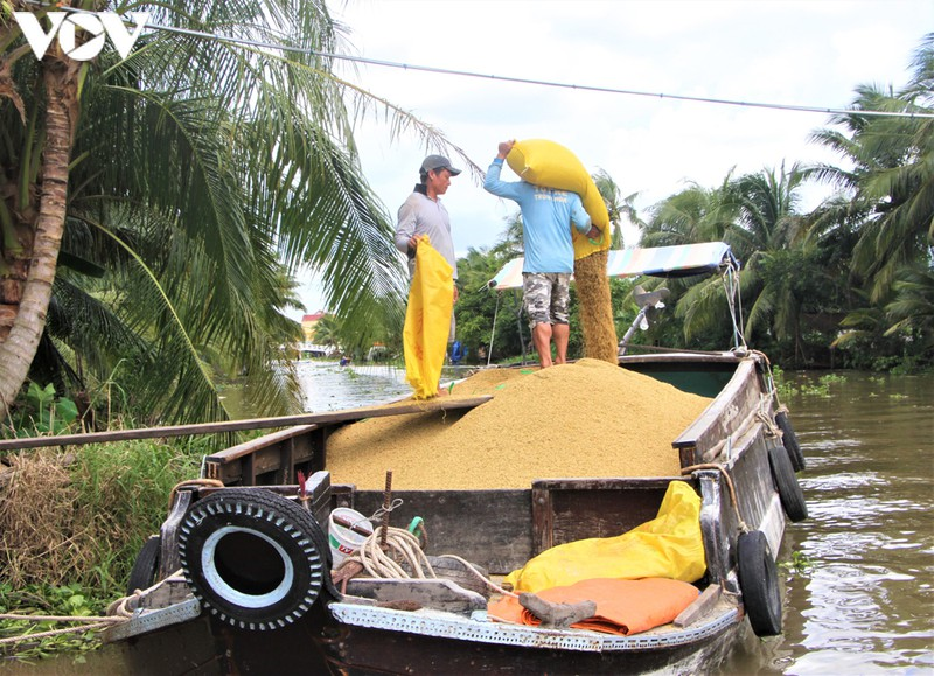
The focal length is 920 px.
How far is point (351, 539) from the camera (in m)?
3.600
